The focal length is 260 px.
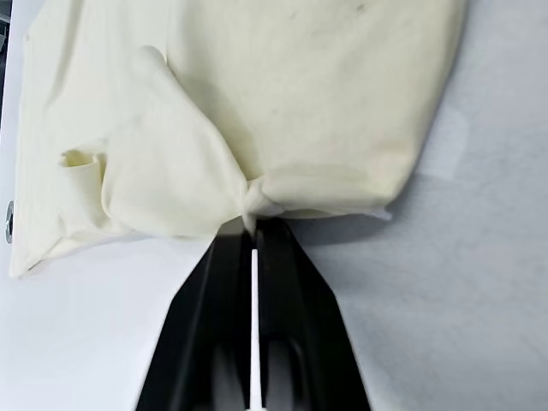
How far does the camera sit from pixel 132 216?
5.43 inches

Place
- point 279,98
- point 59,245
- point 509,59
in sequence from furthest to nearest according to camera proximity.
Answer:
1. point 59,245
2. point 279,98
3. point 509,59

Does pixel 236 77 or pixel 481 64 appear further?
pixel 236 77

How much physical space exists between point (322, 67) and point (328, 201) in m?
0.041

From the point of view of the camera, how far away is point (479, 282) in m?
0.069

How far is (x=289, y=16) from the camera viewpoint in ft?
0.274

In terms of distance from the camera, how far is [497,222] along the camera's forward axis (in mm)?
66

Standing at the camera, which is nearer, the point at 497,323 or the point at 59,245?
the point at 497,323

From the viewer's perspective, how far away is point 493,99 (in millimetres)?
66

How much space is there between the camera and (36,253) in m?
0.256

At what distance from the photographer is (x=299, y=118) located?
8.5cm

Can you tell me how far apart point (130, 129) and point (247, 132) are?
8.4 cm

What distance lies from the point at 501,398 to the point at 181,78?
14.8 centimetres

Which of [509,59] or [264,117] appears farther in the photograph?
[264,117]

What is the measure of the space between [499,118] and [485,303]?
0.048 m

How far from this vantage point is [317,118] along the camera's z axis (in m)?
0.081

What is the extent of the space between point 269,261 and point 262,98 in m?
0.061

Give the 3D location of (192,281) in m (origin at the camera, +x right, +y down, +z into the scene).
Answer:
(-0.020, 0.017, 0.066)

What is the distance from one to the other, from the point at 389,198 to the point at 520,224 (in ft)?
0.100

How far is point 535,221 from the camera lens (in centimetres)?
6.2

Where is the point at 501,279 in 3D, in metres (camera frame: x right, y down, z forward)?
(0.059, 0.017, 0.066)

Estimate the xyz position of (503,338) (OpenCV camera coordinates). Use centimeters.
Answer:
(5.9, 3.1, 6.5)

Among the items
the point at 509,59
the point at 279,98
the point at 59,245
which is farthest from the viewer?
the point at 59,245
